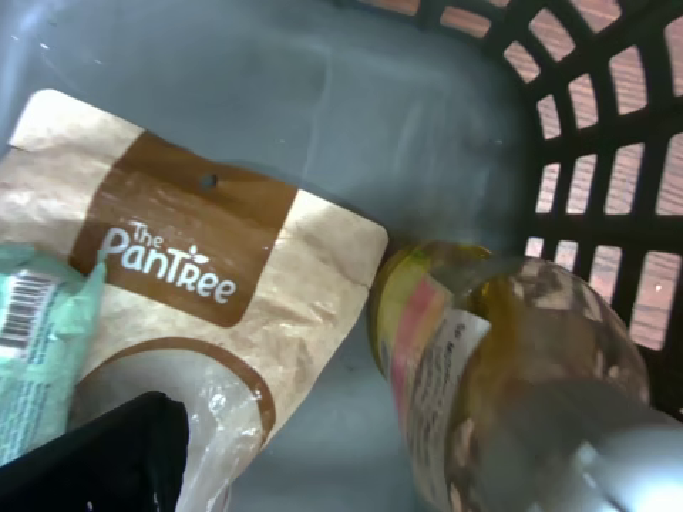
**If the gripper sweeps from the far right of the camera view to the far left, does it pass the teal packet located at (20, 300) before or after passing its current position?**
After

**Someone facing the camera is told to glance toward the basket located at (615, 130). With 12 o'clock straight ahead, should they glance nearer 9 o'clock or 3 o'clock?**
9 o'clock

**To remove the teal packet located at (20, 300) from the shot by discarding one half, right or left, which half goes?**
Left

